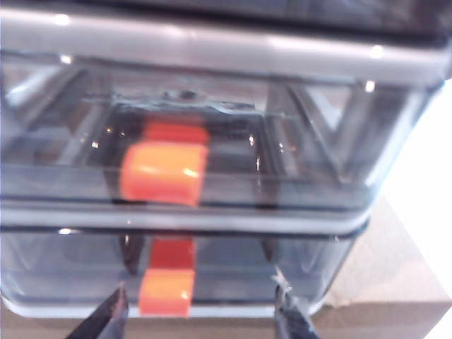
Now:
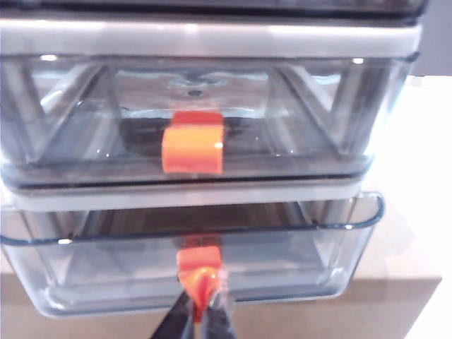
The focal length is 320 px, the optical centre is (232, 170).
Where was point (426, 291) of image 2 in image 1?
[433, 317]
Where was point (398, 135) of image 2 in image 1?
hidden
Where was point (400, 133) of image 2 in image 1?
hidden
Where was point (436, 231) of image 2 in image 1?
[425, 240]
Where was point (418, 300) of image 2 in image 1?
[424, 325]
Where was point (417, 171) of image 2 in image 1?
[405, 177]
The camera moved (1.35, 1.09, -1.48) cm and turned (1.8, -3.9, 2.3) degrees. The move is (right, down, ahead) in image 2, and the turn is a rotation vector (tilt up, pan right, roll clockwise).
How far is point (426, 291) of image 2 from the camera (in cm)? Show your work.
In image 1: (433, 317)
Lens distortion: small
Without the rotation = (433, 317) rotated by (-1.8, 3.9, -2.3) degrees = (475, 328)
Disparity in x = 475 − 426 = 49 px
Pixels from centre = 475 − 232 = 243 px
Depth = (focal length × move right − pixels from centre × move ahead) ÷ disparity = (320 × 1.35 − 243 × (-1.48)) ÷ 49 = (432 − (-359.64)) ÷ 49 = 791.64 ÷ 49 = 16.2 cm
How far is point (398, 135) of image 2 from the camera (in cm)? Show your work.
In image 1: hidden, so can't triangulate
Depth by eye ≈ 47.8 cm
